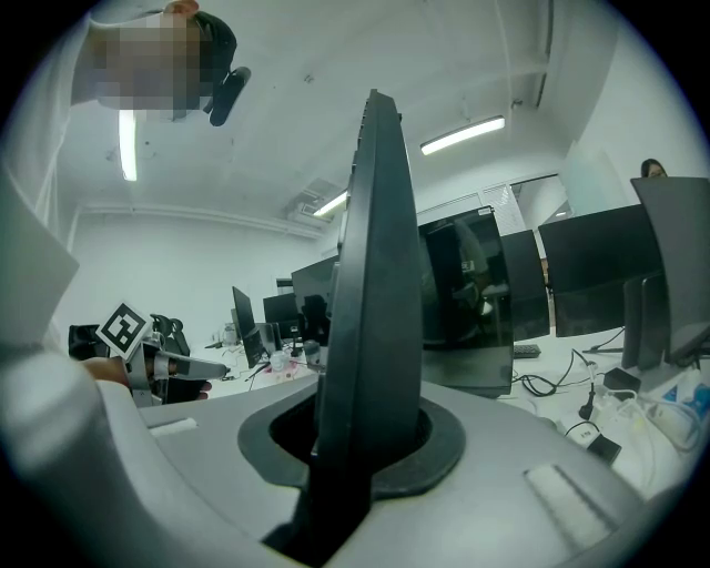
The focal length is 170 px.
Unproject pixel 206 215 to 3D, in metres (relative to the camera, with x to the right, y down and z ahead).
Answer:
(-2.554, -1.256, 2.213)

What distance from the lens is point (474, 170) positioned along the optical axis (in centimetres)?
206.6

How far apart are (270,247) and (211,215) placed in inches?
53.64

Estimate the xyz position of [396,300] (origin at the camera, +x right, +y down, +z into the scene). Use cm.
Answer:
(1.7, 0.5, 6.8)

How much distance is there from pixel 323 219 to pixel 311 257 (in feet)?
3.401

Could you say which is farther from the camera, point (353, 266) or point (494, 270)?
point (494, 270)

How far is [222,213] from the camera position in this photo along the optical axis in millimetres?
2377

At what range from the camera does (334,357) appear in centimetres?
6.2

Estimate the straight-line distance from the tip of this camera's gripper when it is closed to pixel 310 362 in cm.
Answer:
55.0

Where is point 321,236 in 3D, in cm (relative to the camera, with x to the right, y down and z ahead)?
(-87.7, -135.0, 425.3)

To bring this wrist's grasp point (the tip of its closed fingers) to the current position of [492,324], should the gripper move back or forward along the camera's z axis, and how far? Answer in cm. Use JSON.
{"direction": "forward", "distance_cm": 15.0}

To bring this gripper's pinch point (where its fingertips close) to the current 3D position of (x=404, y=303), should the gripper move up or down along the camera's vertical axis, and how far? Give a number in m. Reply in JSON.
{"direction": "up", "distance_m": 0.047}

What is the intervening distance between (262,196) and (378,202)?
12.805ft

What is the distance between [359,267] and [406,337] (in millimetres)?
35

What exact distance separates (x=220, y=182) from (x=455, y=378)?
3830 millimetres

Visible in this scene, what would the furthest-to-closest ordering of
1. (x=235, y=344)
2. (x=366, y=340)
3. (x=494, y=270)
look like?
(x=235, y=344) → (x=494, y=270) → (x=366, y=340)

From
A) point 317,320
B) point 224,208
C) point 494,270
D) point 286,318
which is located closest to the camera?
point 494,270

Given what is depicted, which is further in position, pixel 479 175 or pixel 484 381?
pixel 479 175

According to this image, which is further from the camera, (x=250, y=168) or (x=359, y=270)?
(x=250, y=168)

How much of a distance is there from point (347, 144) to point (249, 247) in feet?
8.779

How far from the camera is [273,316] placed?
1314 millimetres

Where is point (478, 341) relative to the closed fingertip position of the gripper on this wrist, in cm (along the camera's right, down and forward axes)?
(24.5, 4.9, 16.5)

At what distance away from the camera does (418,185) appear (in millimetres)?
2691

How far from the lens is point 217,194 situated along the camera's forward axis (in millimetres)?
2424

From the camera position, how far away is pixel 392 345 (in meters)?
0.062

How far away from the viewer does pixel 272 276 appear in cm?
334.7

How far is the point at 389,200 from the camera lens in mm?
81
